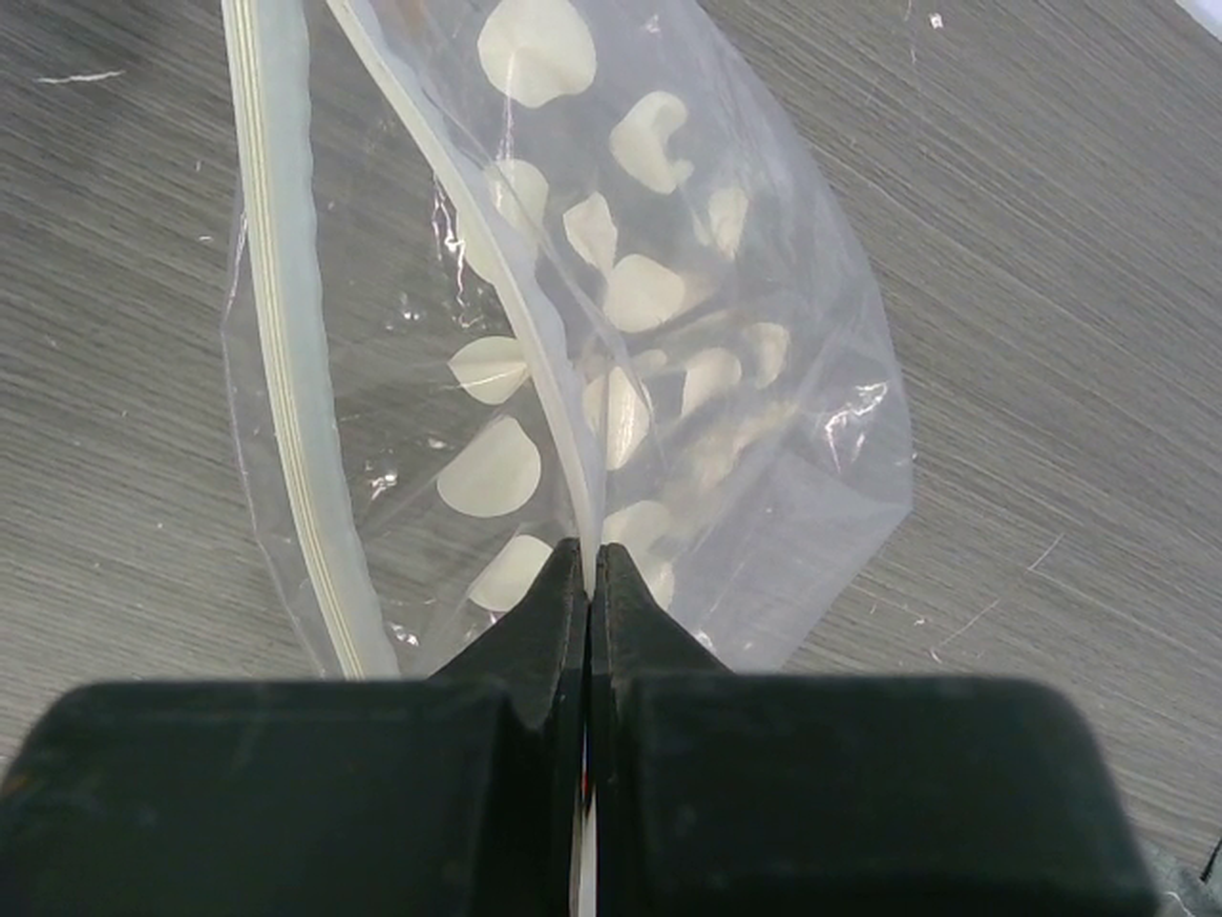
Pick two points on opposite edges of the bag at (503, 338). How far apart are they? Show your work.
Actual span ≈ 26.5 cm
Opposite edges: (224, 338), (888, 338)
Apparent span = 888 − 224 = 664 px
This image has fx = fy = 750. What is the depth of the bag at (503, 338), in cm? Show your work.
Distance = focal length × actual span / apparent span = 750 × 26.5 / 664 = 29.9 cm
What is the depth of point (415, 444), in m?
0.251
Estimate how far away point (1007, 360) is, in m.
0.358
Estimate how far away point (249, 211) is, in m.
0.250
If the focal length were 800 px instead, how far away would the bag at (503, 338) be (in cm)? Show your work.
Distance = focal length × actual span / apparent span = 800 × 26.5 / 664 = 31.9 cm
